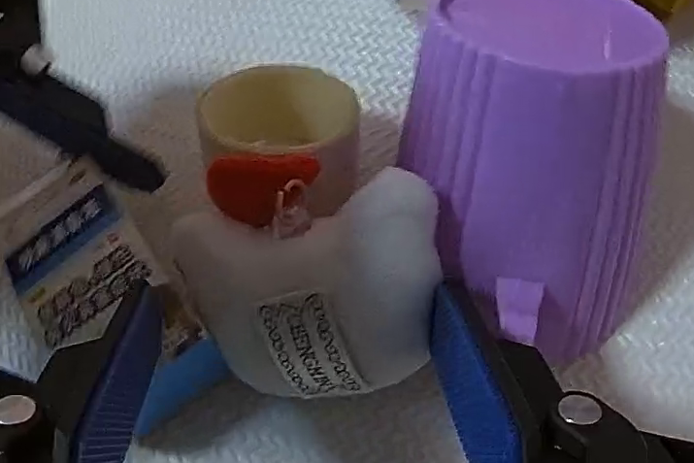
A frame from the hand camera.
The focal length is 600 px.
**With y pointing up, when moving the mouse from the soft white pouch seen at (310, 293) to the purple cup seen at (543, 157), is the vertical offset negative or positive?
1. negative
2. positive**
2.

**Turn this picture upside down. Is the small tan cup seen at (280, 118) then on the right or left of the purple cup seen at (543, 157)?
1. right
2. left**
1.

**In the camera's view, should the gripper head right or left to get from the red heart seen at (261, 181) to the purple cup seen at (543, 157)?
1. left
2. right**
2.

